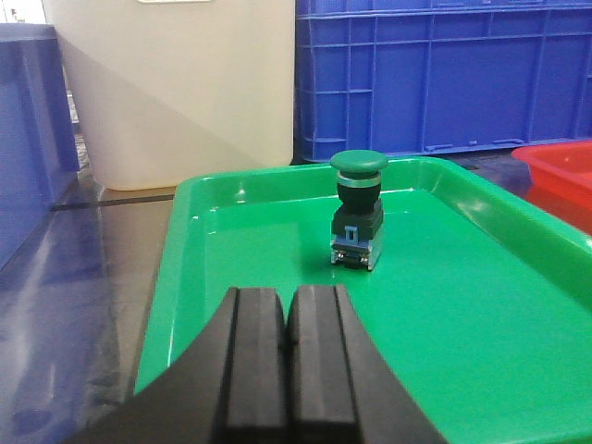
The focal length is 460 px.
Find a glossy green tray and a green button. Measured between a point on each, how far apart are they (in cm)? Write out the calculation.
Glossy green tray: pixel (474, 304), depth: about 26.7 cm
Green button: pixel (354, 161), depth: about 28.8 cm
Gap in the image plane: about 10.8 cm
Depth gap = 28.8 - 26.7 = 2.1 cm
Straight-line distance = sqrt(gap in the image plane^2 + depth gap^2) = sqrt(10.8^2 + 2.1^2) = 11.0 cm
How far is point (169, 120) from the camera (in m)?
0.456
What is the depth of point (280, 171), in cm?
42.9
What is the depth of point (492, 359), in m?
0.225
